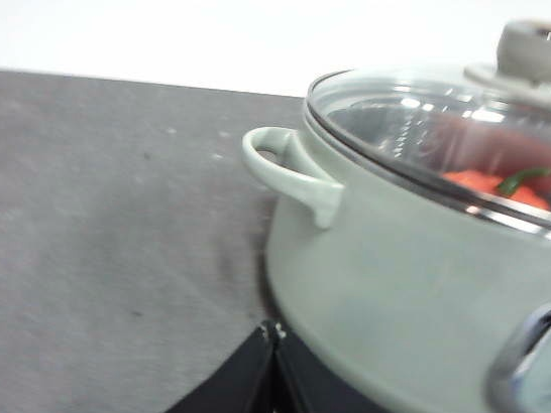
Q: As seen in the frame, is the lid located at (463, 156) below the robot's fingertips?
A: no
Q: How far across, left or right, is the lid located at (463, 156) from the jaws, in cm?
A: right 14.8cm
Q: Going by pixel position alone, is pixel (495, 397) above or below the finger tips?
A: below
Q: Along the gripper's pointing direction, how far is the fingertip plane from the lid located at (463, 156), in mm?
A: around 243mm
